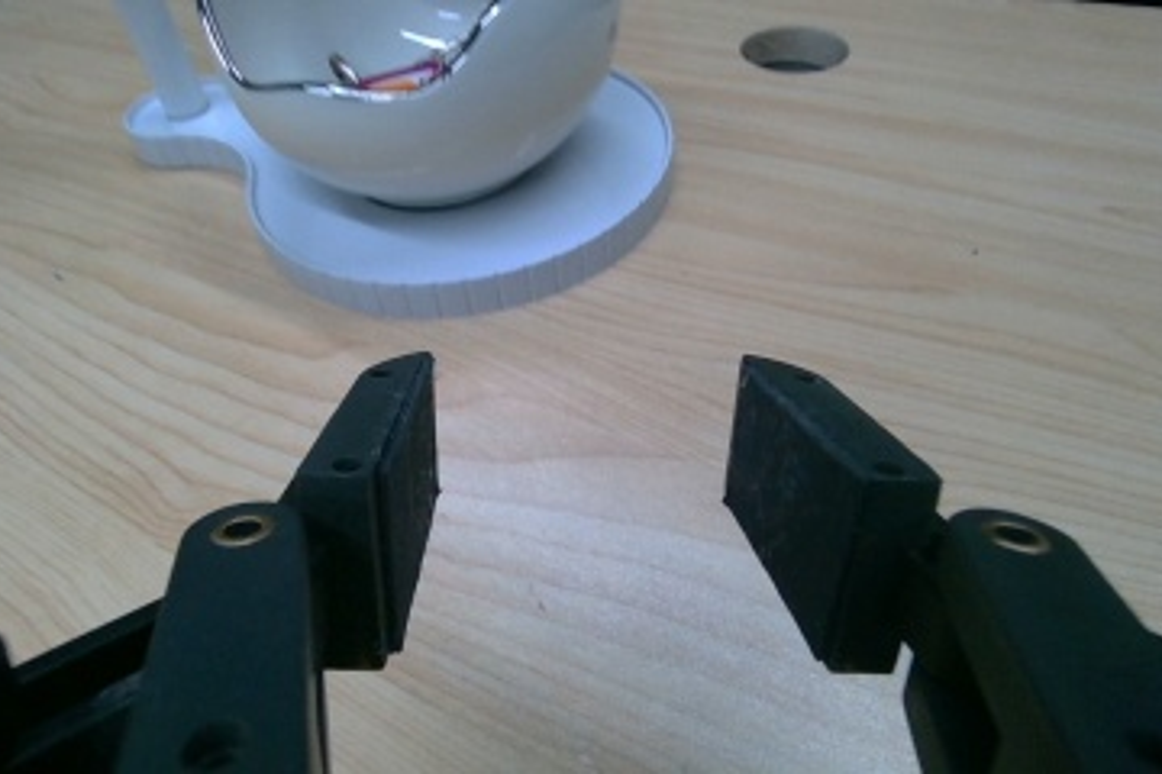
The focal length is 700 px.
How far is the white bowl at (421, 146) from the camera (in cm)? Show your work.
Physical span ≈ 10.8 cm
Edges: (237, 103), (585, 103)
Span in pixels = 585 − 237 = 348 px
Depth = focal length × physical span / span in pixels = 700 × 10.8 / 348 = 21.7 cm
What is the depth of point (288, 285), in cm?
25.5
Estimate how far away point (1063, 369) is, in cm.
19.7
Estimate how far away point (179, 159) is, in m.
0.32
